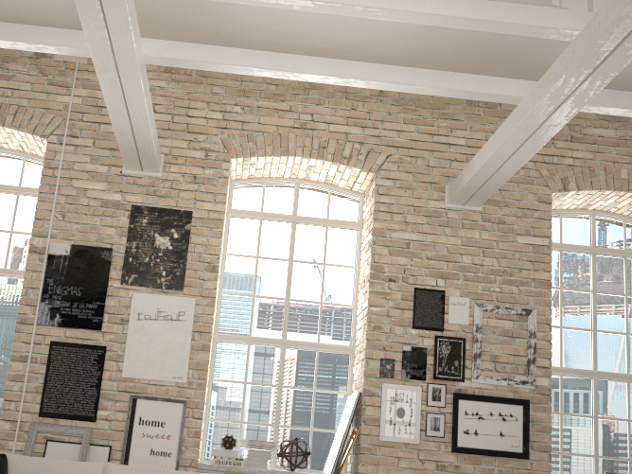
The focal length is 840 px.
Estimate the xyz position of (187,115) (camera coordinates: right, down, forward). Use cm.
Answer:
(-127, -120, 827)

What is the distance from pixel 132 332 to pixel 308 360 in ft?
6.06

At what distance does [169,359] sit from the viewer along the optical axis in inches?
299

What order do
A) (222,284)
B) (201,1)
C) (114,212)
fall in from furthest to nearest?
1. (222,284)
2. (114,212)
3. (201,1)

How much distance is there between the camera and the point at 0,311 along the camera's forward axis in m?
8.24

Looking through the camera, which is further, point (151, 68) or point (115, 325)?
point (151, 68)

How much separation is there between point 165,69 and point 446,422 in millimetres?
4348

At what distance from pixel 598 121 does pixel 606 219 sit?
3.69 feet

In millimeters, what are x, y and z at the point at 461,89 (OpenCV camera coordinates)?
(1231, -1258, 7270)

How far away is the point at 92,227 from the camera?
7861 mm

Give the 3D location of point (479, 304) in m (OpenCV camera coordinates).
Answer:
(1.54, 0.63, 8.08)

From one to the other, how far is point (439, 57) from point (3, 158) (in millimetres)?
4559

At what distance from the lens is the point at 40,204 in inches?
309

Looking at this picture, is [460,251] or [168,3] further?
[460,251]

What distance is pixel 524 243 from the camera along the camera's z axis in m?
8.33

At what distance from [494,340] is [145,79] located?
13.3 ft

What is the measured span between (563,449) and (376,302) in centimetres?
247

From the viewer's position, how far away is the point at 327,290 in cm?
868

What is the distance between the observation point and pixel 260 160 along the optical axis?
834 cm

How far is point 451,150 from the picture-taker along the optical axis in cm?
848

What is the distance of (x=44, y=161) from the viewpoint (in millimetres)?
7967

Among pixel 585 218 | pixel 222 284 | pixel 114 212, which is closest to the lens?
pixel 114 212

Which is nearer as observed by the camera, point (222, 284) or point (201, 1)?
point (201, 1)
